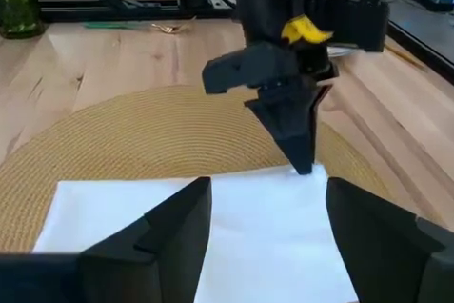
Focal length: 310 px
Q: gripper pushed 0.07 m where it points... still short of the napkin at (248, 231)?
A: Yep
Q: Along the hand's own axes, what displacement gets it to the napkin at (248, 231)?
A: Left: 0.007 m, down: 0.104 m, forward: 0.116 m
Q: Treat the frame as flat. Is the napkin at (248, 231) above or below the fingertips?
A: Below
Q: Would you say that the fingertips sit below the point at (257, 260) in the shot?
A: Nope
